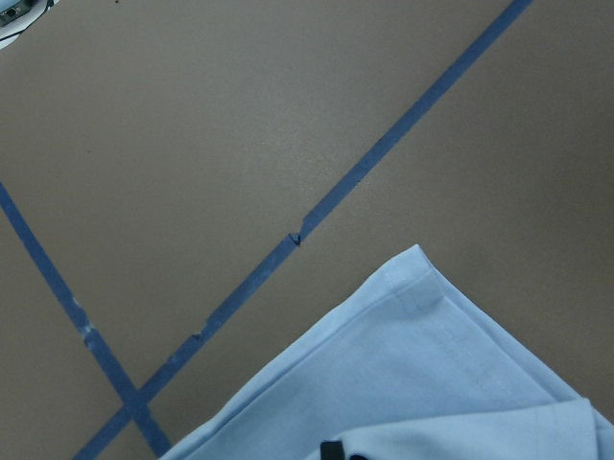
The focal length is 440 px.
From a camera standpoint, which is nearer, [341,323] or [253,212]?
[341,323]

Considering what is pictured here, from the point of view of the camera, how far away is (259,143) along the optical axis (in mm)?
296

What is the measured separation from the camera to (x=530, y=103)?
250mm

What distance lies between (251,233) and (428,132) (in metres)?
0.120

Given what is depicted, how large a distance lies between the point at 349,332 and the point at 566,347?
0.096 meters

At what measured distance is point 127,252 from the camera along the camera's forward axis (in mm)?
289

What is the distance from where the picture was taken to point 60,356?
0.268 meters

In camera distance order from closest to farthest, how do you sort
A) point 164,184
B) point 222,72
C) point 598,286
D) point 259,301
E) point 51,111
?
1. point 598,286
2. point 259,301
3. point 164,184
4. point 222,72
5. point 51,111

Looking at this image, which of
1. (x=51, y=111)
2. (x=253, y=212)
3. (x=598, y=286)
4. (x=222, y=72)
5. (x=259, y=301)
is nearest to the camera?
(x=598, y=286)

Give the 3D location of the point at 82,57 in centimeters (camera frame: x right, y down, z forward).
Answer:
(-20.5, -15.5, 40.2)

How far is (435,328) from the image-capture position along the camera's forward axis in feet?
0.691

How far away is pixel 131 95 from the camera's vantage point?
0.358 m

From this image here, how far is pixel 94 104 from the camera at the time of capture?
0.367 metres

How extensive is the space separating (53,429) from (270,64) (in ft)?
0.891

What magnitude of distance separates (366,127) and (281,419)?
0.570 feet

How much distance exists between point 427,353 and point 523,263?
0.209 feet

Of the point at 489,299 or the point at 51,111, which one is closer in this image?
the point at 489,299

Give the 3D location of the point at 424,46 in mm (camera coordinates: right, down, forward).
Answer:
(76, -119, 290)

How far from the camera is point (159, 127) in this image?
13.04 inches

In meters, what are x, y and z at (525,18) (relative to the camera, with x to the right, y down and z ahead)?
(0.135, -0.131, 0.276)

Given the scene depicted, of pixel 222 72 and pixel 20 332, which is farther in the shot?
pixel 222 72

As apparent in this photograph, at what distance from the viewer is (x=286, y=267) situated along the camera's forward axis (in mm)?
249

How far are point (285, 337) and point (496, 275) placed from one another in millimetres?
110
